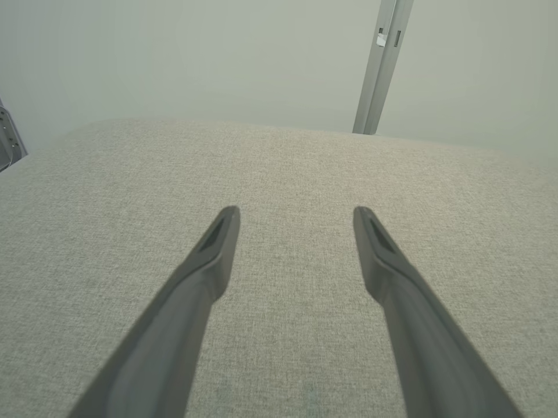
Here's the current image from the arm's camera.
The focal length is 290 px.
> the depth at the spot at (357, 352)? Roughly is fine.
18 centimetres
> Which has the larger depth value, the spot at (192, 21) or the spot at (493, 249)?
The spot at (192, 21)
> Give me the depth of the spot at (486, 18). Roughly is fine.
59 centimetres
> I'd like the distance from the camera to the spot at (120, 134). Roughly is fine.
40 centimetres
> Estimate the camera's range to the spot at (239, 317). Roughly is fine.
19 centimetres
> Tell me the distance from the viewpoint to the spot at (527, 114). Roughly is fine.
72 centimetres
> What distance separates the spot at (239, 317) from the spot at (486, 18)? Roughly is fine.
81 centimetres
